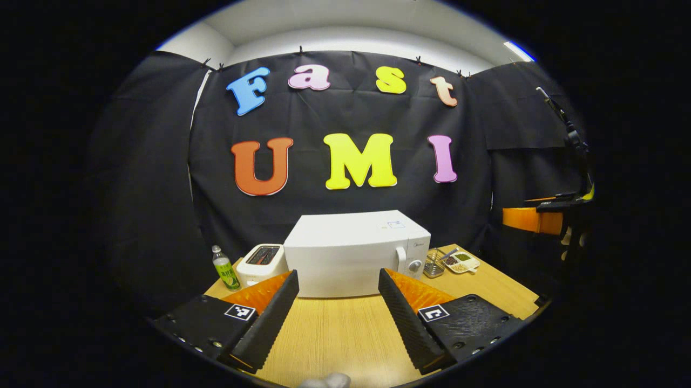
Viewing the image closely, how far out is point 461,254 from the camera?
1.990 feet

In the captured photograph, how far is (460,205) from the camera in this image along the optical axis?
840mm

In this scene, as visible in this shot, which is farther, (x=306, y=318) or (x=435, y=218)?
(x=435, y=218)

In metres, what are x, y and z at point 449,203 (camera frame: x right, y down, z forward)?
(0.584, 0.047, 0.834)

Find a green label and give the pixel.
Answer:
[222, 269]

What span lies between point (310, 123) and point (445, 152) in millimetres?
725

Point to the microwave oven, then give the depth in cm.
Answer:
(356, 254), 40.0 cm

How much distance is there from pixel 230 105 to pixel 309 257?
892 millimetres

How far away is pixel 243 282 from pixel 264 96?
2.961 ft

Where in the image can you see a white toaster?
(262, 264)

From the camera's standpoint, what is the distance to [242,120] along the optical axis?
0.653 m

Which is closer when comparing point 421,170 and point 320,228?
point 320,228

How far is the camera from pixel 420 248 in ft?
1.347

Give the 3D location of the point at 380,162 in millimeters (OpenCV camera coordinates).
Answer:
(169, -180, 788)

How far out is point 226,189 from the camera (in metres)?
0.657

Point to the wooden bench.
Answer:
(334, 334)

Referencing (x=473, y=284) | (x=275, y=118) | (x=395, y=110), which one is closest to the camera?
(x=473, y=284)

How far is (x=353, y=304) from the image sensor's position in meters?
0.409

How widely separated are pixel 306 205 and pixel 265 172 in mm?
250

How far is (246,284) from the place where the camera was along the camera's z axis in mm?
351

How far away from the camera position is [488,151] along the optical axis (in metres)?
0.790
